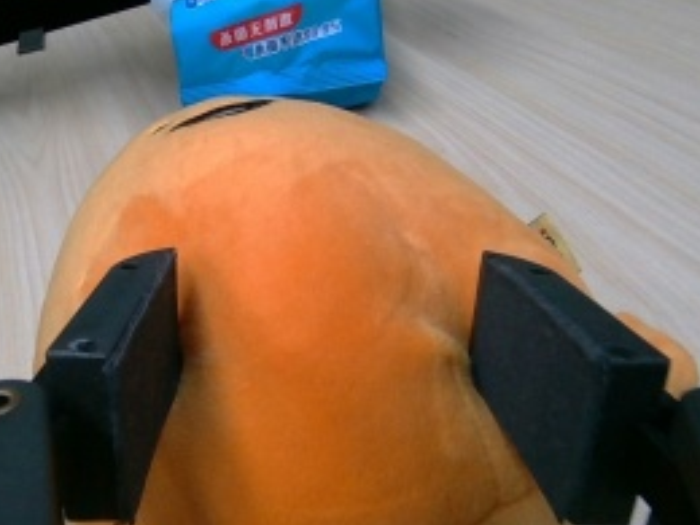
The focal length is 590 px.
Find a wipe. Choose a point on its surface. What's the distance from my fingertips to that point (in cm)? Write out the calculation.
Where the fingertips would meet: pixel (314, 295), depth ≈ 11.2 cm
Wipe: pixel (275, 28), depth ≈ 29.2 cm
Forward = object depth − fingertip depth = 29.2 − 11.2 = 18.0 cm
Right of the fingertips ≈ -0.5 cm
Down from the fingertips ≈ -12.0 cm
Total distance = √(forward² + right² + down²) = √(18.0² + (-0.5)² + (-12.0)²) = 21.6 cm
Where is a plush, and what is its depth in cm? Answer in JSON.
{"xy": [337, 467], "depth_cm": 8.3}
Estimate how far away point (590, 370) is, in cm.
6.8
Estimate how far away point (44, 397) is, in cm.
6.7
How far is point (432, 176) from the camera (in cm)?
12.5
